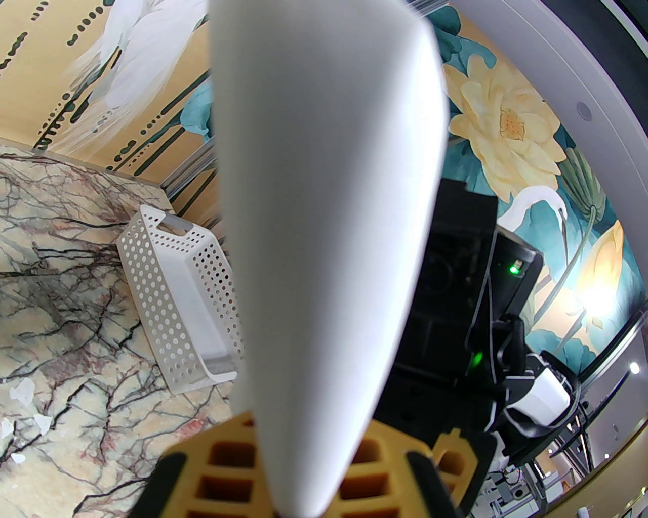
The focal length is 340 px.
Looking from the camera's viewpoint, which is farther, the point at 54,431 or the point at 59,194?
the point at 59,194

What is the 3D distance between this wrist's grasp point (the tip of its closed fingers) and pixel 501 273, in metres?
0.156

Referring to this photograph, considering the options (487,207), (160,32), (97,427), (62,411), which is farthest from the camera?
(160,32)

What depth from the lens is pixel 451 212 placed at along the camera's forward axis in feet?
0.342

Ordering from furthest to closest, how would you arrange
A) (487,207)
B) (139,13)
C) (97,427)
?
1. (139,13)
2. (97,427)
3. (487,207)

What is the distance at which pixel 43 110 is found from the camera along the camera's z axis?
38.8cm

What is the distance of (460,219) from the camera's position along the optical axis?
0.332 feet

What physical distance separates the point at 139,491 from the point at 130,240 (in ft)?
1.192

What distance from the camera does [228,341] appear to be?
60.5cm

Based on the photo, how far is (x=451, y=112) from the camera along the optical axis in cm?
66.7

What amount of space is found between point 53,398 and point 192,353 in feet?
0.630

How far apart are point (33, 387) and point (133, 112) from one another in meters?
0.508

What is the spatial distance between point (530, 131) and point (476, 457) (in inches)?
31.71

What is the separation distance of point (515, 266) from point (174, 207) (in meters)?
0.818

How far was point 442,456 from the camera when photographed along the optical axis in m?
0.094

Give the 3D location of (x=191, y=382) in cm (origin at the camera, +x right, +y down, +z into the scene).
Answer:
(-13.2, 17.1, 39.6)

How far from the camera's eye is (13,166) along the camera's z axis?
35.2cm

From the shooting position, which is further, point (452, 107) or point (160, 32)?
point (452, 107)

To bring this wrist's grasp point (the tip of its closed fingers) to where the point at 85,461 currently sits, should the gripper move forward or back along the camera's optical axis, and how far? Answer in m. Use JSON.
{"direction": "forward", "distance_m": 0.139}

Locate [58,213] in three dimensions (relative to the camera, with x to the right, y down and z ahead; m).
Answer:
(-0.354, -0.053, 0.412)

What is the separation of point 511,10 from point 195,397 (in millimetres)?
2397

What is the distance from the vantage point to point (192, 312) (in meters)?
0.586

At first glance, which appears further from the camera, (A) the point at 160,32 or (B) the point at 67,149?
(B) the point at 67,149

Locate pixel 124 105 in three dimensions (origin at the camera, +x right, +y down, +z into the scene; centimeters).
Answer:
(-30.9, -26.1, 51.7)

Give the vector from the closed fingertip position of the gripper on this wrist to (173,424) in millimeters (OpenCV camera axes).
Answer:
(-153, 184, 284)

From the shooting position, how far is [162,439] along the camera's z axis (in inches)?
13.48

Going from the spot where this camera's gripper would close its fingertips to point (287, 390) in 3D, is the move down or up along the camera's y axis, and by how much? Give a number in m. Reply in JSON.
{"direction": "up", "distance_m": 0.028}
